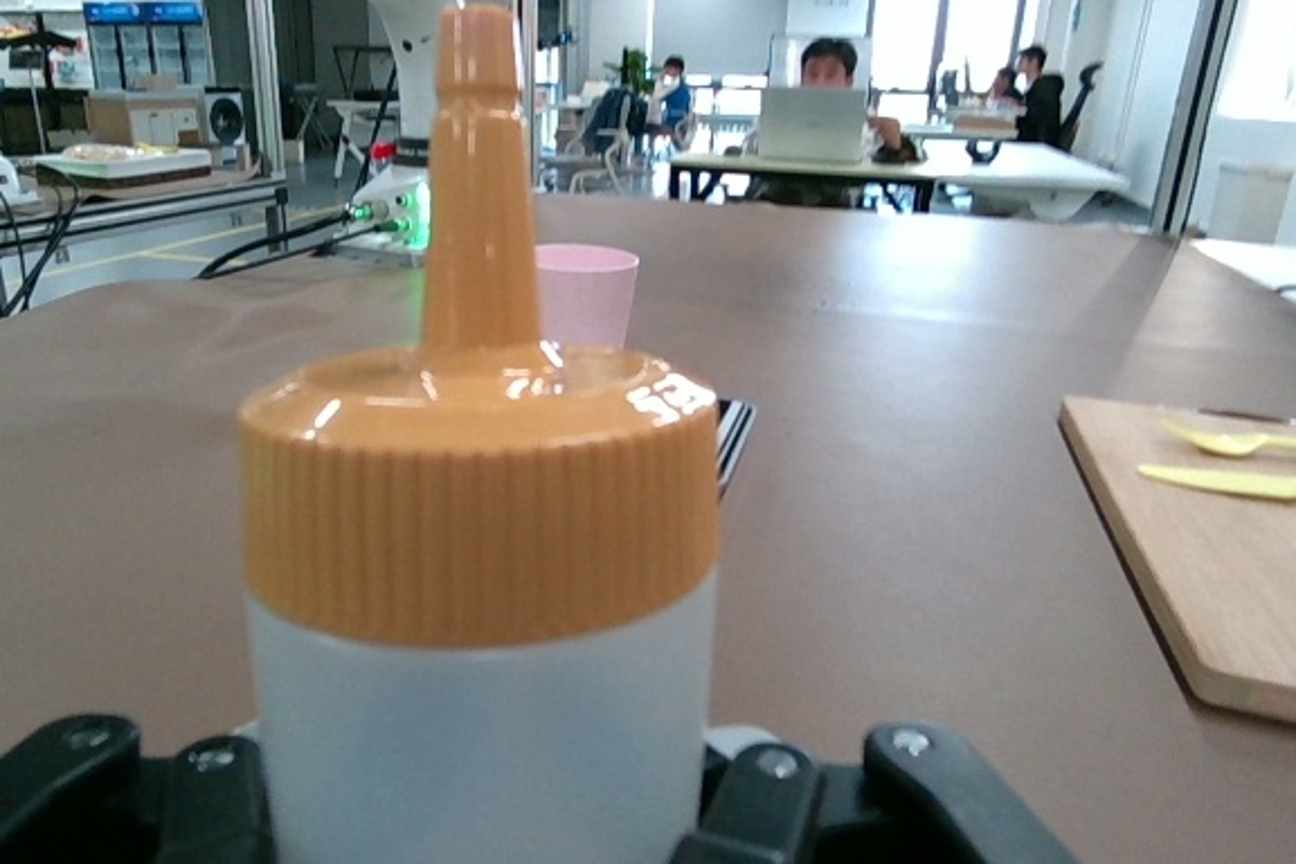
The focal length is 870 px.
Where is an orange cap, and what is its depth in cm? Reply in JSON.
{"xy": [482, 487], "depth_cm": 7.6}
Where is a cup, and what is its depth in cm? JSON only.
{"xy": [583, 280], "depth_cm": 48.8}
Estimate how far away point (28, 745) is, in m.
0.10
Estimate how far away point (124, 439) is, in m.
0.55
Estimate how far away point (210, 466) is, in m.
0.51
